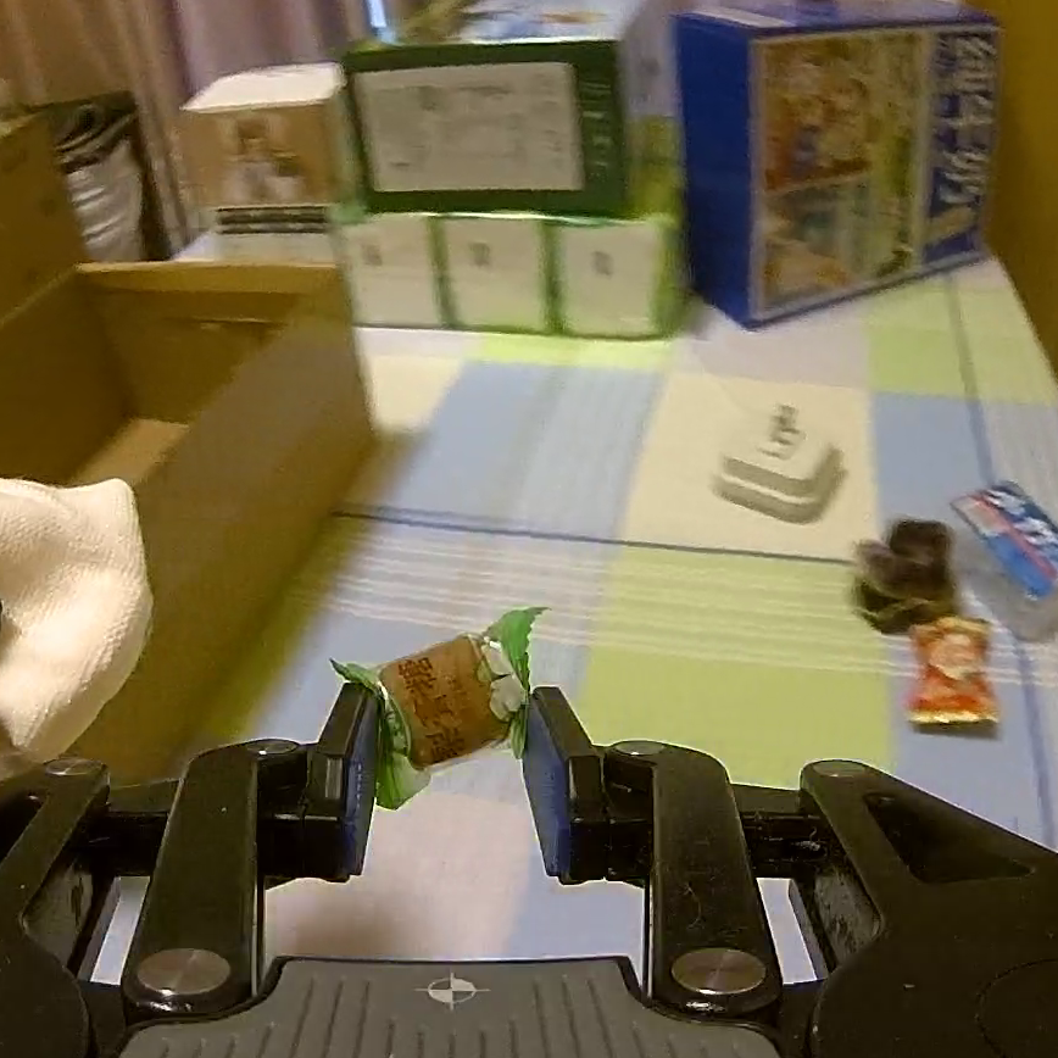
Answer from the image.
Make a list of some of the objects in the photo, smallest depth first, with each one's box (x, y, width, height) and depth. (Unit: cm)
1. red candy packet: [907, 617, 91, 109]; 36.9 cm
2. dark brown object: [854, 518, 103, 116]; 41.0 cm
3. blue box: [674, 0, 324, 325]; 59.1 cm
4. cardboard box: [180, 62, 177, 166]; 68.4 cm

